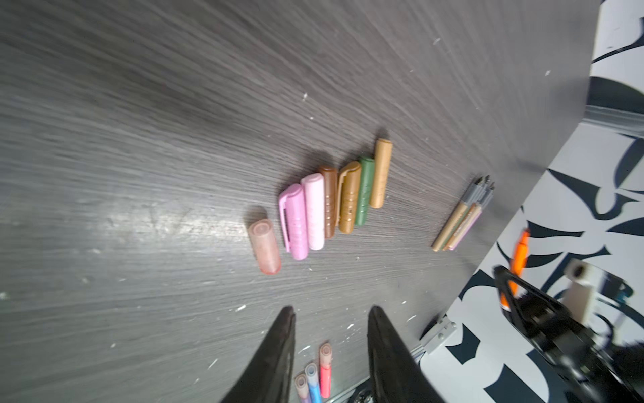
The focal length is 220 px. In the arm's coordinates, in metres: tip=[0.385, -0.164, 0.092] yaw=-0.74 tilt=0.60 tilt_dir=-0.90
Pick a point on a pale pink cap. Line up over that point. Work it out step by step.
Pale pink cap: pixel (260, 231)
Where the gripper would land: (265, 227)
Error right in the picture ≈ -0.004 m
Error up in the picture ≈ -0.002 m
Picture right, in the arm's axes = (cos(yaw), sin(yaw)) = (cos(-0.74), sin(-0.74)) = (0.738, -0.674)
Picture up, in the arm's axes = (-sin(yaw), cos(yaw)) = (0.674, 0.738)
Move = error right · picture right + error up · picture up = -0.004 · (0.738, -0.674) + (-0.002) · (0.674, 0.738) = (-0.004, 0.001) m
New position = tip + move = (0.385, -0.164) + (-0.004, 0.001) = (0.381, -0.163) m
Distance to move = √((-0.004)² + 0.001²) = 0.004 m
Lined up before the move (within 0.02 m)? 0.004 < 0.02, so yes
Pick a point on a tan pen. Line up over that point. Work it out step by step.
Tan pen: pixel (350, 172)
Where the gripper would land: (265, 227)
Error right in the picture ≈ 0.066 m
Error up in the picture ≈ 0.018 m
Picture right, in the arm's axes = (cos(yaw), sin(yaw)) = (cos(-0.74), sin(-0.74)) = (0.738, -0.674)
Picture up, in the arm's axes = (-sin(yaw), cos(yaw)) = (0.674, 0.738)
Move = error right · picture right + error up · picture up = 0.066 · (0.738, -0.674) + 0.018 · (0.674, 0.738) = (0.061, -0.031) m
New position = tip + move = (0.385, -0.164) + (0.061, -0.031) = (0.446, -0.195) m
Distance to move = √(0.061² + (-0.031)²) = 0.068 m
Lined up before the move (within 0.02 m)? 0.068 ≥ 0.02, so no
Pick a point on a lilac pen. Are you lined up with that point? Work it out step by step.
Lilac pen: pixel (291, 197)
Where the gripper would land: (265, 227)
Error right in the picture ≈ 0.019 m
Error up in the picture ≈ 0.015 m
Picture right, in the arm's axes = (cos(yaw), sin(yaw)) = (cos(-0.74), sin(-0.74)) = (0.738, -0.674)
Picture up, in the arm's axes = (-sin(yaw), cos(yaw)) = (0.674, 0.738)
Move = error right · picture right + error up · picture up = 0.019 · (0.738, -0.674) + 0.015 · (0.674, 0.738) = (0.024, -0.002) m
New position = tip + move = (0.385, -0.164) + (0.024, -0.002) = (0.409, -0.166) m
Distance to move = √(0.024² + (-0.002)²) = 0.024 m
Lined up (within 0.02 m)? 0.024 ≥ 0.02, so no
